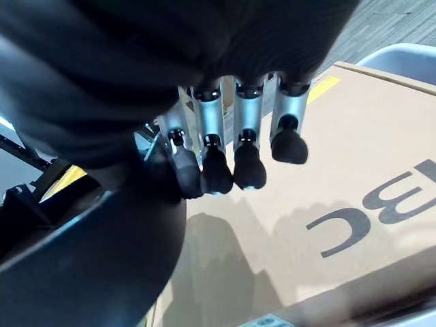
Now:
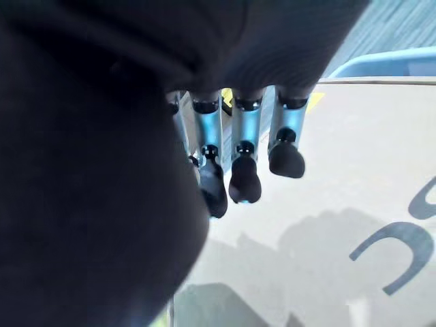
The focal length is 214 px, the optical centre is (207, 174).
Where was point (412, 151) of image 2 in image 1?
[387, 154]
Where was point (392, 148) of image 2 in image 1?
[372, 147]
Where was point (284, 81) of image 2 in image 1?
on the gripper
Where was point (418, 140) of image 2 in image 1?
[396, 145]
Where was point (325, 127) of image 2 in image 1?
[329, 117]
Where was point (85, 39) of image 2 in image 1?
on the gripper
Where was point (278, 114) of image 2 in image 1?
on the gripper
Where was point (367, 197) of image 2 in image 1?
[336, 185]
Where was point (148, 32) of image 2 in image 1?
on the gripper
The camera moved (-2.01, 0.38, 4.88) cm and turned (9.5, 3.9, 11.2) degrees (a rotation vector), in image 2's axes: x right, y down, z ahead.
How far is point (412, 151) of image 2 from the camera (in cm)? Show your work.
Same point in image 1: (387, 154)
Lens distortion: small
With the camera's turn undone = (387, 154) rotated by (-9.5, -3.9, -11.2) degrees = (358, 158)
Disparity in x = 358 - 412 = -54 px
Pixels from centre = 358 - 207 = 151 px
Depth = (focal length * move right - pixels from centre * move ahead) / disparity = (214 * (-2.01) - 151 * 4.88) / (-54) = (-430.14 - 736.88) / (-54) = -1167.02 / (-54) = 21.6 cm
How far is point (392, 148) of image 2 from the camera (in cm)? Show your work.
Same point in image 1: (372, 147)
Lens distortion: small
With the camera's turn undone = (372, 147) rotated by (-9.5, -3.9, -11.2) degrees = (343, 155)
Disparity in x = 343 - 392 = -49 px
Pixels from centre = 343 - 207 = 136 px
Depth = (focal length * move right - pixels from centre * move ahead) / disparity = (214 * (-2.01) - 136 * 4.88) / (-49) = (-430.14 - 663.68) / (-49) = -1093.82 / (-49) = 22.3 cm
